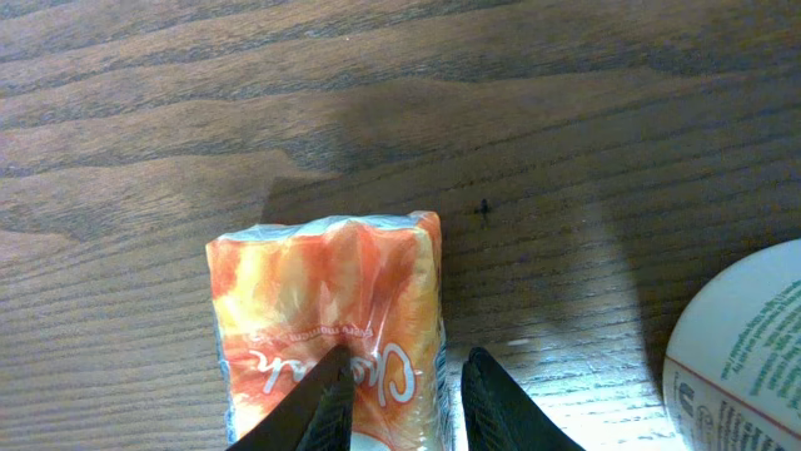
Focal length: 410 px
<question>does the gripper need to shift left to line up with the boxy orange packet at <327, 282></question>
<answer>yes</answer>
